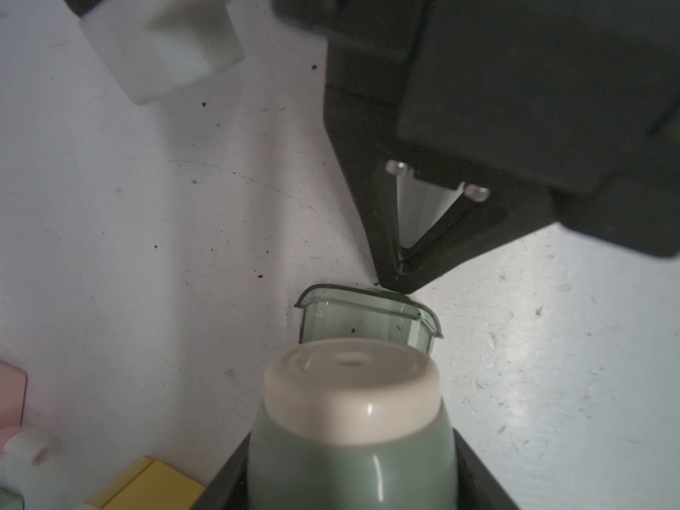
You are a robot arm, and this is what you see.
Input: Estimate the camera's range to the spot at pixel (225, 58).
Output: ~8.3 cm
Input: Quick sanity check: the spot at pixel (447, 306) more than 30 cm out from the camera?
Output: nope
Input: What's the spatial distance between the spot at pixel (586, 477) and the spot at pixel (225, 58)?
Output: ~21.1 cm
Input: Is the spot at pixel (38, 466) nearer the camera than the spot at pixel (586, 477), or is it the reverse?
Output: the spot at pixel (586, 477)
